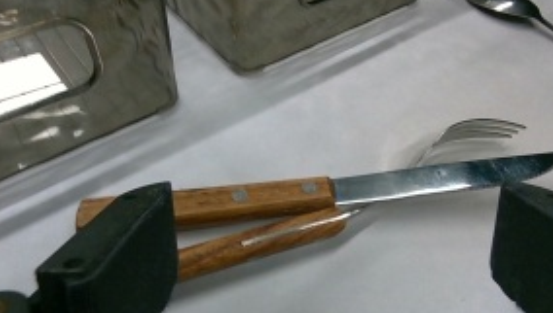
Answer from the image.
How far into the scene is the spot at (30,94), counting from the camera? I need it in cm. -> 20.8
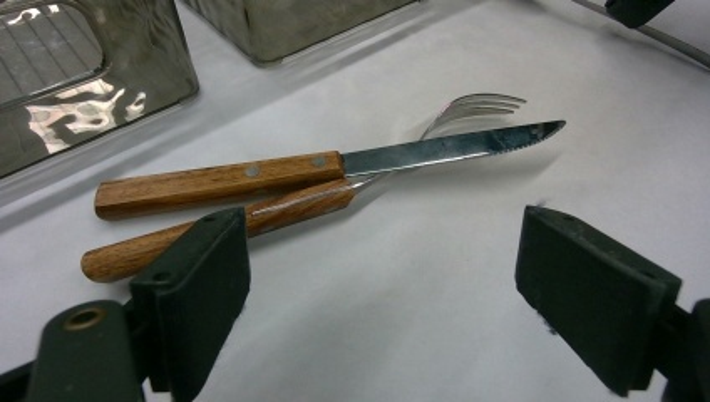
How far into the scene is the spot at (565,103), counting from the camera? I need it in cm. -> 21.3
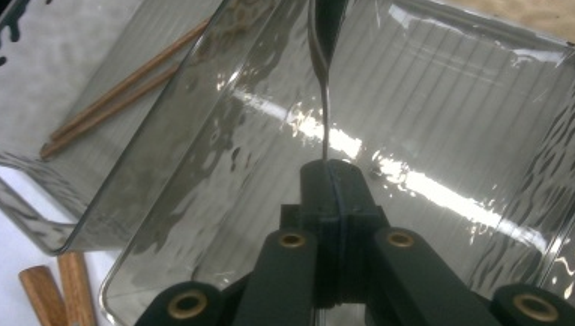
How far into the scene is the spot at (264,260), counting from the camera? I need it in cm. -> 6.5
